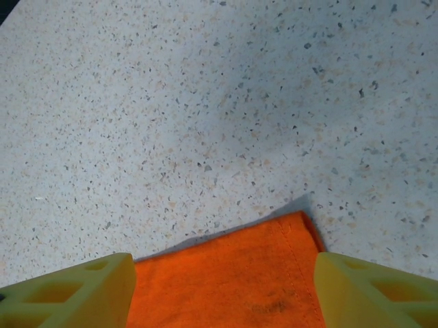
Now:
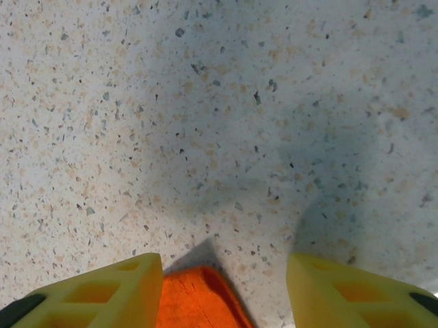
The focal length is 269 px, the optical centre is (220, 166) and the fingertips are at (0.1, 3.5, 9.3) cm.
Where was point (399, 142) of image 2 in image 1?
out of view
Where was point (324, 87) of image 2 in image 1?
[415, 88]
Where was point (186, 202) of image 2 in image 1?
[291, 165]
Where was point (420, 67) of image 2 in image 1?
out of view
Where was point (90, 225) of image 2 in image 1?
[205, 179]
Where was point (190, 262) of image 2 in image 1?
[286, 213]
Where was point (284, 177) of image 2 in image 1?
[375, 151]
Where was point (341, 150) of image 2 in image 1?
[425, 133]
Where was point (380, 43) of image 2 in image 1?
out of view
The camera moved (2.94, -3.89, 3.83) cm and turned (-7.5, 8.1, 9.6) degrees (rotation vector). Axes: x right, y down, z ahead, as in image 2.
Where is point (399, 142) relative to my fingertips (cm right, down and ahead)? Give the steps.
Match in image 1: out of view, so can't triangulate
Depth by eye ≈ 8.1 cm
Right of the camera = (x − centre x) × depth ÷ focal length = (399 − 220) × 8.1 ÷ 269 = 5.4 cm
Down from the camera = (y − centre y) × depth ÷ focal length = (142 − 166) × 8.1 ÷ 269 = -0.7 cm
From the fingertips = (right, down, depth) − fingertips = (5.4, -0.7, 8.1) − (0.1, 3.5, 9.3) = (5.3, -4.2, -1.2) cm
Is that point where the fingertips would close? no
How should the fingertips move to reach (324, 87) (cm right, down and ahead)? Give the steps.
Match in image 1: (415, 88)
Lens distortion: small
Without the rotation = (415, 88) rotated by (7.5, -8.1, -9.6) degrees = (353, 29)
Shift in y = 29 − 87 = -58 px
Pixels from centre = 29 − 166 = -137 px
Depth = (focal length × move down − pixels from centre × move ahead) ÷ shift = (269 × (-3.89) − (-137) × 3.83) ÷ (-58) = (-1046.41 − (-524.71)) ÷ (-58) = -521.7 ÷ (-58) = 9.0 cm
Right of the camera = (x − centre x) × depth ÷ focal length = (324 − 220) × 9.0 ÷ 269 = 3.5 cm
Down from the camera = (y − centre y) × depth ÷ focal length = (87 − 166) × 9.0 ÷ 269 = -2.6 cm
From the fingertips = (right, down, depth) − fingertips = (3.5, -2.6, 9.0) − (0.1, 3.5, 9.3) = (3.4, -6.1, -0.3) cm
Is that point where the fingertips would close? no
